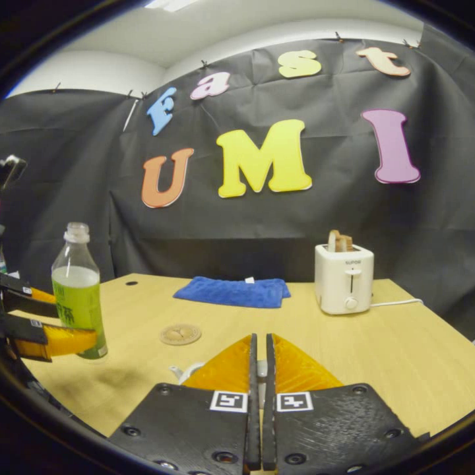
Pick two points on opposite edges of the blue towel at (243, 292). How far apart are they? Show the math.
Real size ≈ 36.9 cm
Edges: (178, 290), (290, 294)
Size in pixels = √((290 - 178)² + (294 - 290)²) = 112 px
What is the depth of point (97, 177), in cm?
99.5
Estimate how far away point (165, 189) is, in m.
0.935
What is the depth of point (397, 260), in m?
0.646
